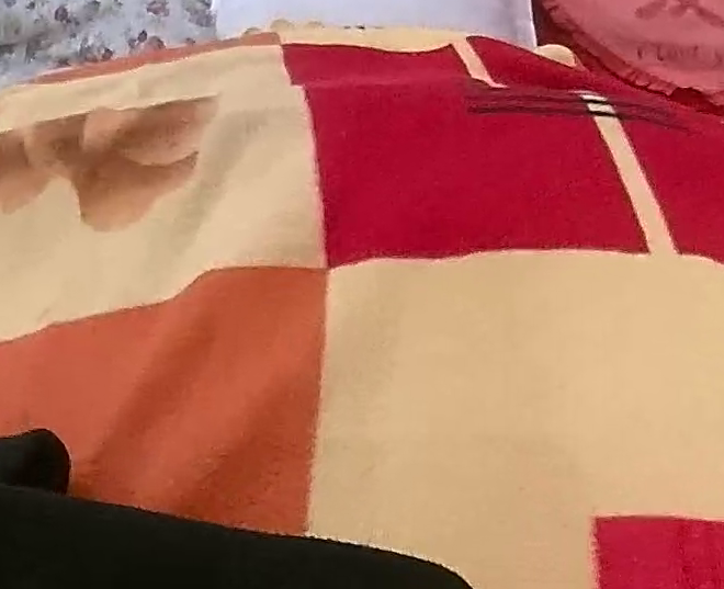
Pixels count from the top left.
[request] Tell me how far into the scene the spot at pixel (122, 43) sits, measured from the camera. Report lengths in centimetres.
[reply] Its depth is about 85.1 centimetres.
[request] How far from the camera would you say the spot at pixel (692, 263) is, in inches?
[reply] The spot at pixel (692, 263) sits about 9.3 inches away.
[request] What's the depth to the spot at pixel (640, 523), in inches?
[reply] Approximately 6.8 inches.
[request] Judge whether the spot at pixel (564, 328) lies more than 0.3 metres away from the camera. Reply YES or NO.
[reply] NO
